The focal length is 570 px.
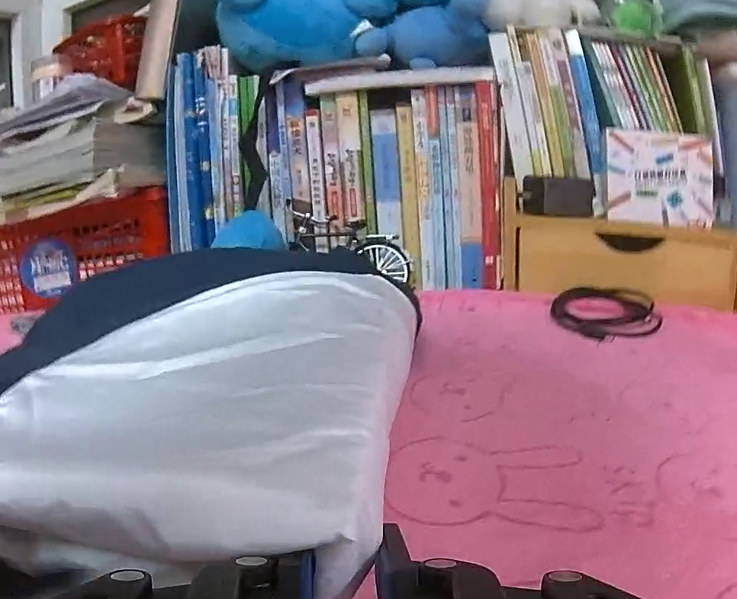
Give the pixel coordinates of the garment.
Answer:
(185, 427)

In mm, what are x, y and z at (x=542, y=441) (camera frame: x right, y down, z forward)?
(93, 72, 286)

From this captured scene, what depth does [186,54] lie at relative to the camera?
1.881 ft

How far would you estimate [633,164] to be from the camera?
522 millimetres

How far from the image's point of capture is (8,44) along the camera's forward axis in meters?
0.773

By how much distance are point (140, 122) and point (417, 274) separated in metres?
0.358

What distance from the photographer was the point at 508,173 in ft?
1.918

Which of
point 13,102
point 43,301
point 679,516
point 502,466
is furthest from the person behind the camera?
point 13,102

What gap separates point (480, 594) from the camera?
7.8 cm

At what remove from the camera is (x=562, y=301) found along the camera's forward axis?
52.6 cm

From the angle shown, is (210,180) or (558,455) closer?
(558,455)

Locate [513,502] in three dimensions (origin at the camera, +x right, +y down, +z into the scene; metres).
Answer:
(0.064, 0.086, 0.232)

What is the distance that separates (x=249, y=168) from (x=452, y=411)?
39.0 cm

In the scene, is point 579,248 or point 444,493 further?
point 579,248

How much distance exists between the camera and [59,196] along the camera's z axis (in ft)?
1.768

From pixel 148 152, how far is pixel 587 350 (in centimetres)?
50.0

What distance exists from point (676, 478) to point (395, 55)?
0.505 metres

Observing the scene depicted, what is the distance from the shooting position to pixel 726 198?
1.704 feet
